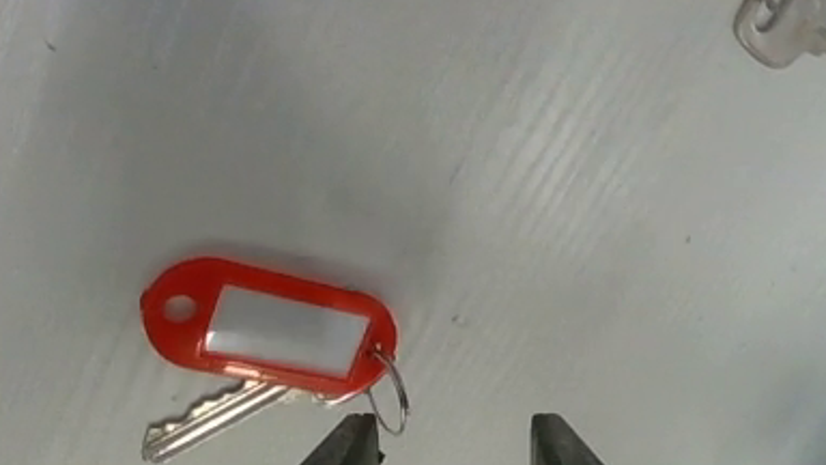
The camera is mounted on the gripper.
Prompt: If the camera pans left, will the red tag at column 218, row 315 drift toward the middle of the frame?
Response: yes

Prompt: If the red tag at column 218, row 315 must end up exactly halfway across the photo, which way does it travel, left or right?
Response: right

